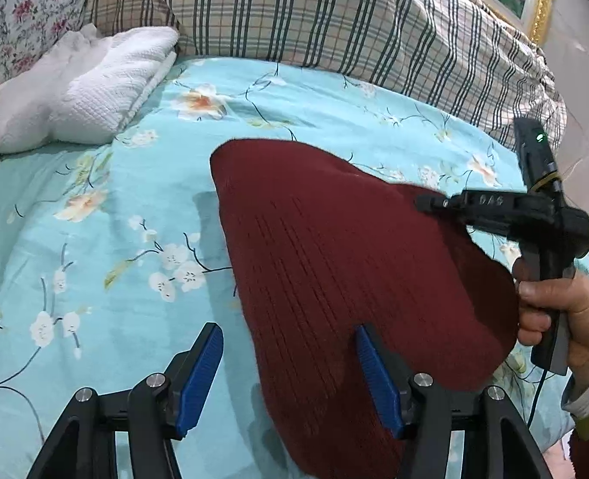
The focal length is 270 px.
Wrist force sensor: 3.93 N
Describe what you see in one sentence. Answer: A dark red fabric item lies on a light blue floral bed sheet, with open blue-padded gripper fingers in front and a person's hand on the right holding another black gripping tool at the fabric's edge.
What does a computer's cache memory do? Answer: Stores frequently used data for quick access.
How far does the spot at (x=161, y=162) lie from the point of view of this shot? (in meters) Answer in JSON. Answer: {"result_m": 0.259}
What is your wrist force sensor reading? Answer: The wrist force sensor reads 3.93 N.
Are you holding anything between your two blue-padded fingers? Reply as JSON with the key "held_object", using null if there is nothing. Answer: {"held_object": null}
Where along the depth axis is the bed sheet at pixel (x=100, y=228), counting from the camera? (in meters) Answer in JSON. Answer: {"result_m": 0.188}
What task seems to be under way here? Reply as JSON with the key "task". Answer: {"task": "handling or arranging a dark red fabric item on a bed"}
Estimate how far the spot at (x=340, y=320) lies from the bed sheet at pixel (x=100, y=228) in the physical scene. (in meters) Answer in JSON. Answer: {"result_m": 0.211}
